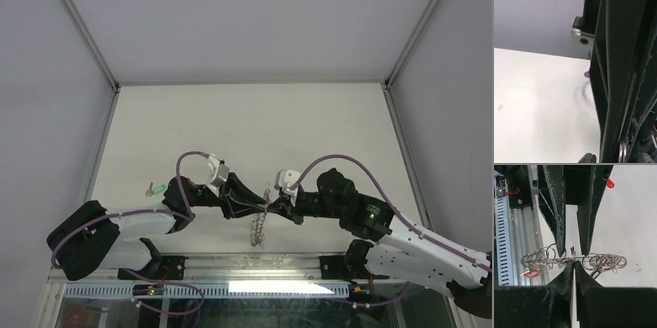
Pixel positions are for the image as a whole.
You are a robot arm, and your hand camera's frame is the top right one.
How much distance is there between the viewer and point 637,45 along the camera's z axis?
0.147m

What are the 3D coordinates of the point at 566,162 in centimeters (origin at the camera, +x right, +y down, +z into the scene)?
(-1.3, 11.5, 42.3)

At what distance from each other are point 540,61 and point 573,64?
0.230 ft

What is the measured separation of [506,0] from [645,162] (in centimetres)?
62.4

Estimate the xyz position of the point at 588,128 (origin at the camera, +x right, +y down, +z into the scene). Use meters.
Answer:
(0.021, 0.077, 0.495)

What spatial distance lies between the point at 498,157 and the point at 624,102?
1.012 ft

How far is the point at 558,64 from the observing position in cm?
65.7

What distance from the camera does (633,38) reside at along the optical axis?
14.5cm

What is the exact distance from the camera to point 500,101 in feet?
1.716

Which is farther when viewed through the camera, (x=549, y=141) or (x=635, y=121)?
(x=549, y=141)

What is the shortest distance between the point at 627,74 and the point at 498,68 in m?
0.490

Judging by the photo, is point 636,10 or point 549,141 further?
point 549,141

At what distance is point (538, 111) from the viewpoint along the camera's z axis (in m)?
0.515

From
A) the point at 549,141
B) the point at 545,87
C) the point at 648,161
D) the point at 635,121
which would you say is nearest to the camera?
the point at 648,161

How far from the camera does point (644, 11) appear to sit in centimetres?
14.1

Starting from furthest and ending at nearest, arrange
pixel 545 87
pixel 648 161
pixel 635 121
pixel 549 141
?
pixel 545 87 → pixel 549 141 → pixel 635 121 → pixel 648 161

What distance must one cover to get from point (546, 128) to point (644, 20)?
1.180ft

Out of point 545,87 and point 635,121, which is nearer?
point 635,121

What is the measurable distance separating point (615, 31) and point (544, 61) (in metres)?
0.518

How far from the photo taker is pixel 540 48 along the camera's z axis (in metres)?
0.741

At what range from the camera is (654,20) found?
5.66 inches

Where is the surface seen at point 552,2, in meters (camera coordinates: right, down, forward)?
(-0.046, -0.167, 0.690)

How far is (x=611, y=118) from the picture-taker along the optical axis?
0.154 m
